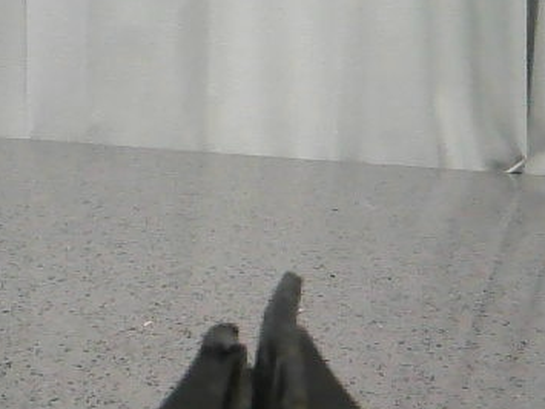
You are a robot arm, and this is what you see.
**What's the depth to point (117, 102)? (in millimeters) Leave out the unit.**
777

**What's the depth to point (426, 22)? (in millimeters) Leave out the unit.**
764

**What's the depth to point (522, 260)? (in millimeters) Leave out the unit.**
537

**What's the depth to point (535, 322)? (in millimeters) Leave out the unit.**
434

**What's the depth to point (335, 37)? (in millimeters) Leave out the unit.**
766

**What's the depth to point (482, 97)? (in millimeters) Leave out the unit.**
787

